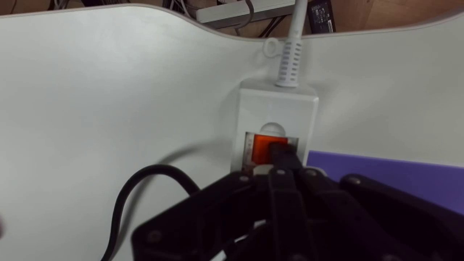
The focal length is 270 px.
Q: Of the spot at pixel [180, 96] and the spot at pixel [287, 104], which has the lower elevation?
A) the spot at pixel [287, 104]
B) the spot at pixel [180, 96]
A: B
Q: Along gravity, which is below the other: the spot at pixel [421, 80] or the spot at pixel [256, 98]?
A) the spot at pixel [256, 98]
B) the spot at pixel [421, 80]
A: B
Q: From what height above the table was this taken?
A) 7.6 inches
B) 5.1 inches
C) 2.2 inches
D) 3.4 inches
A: A
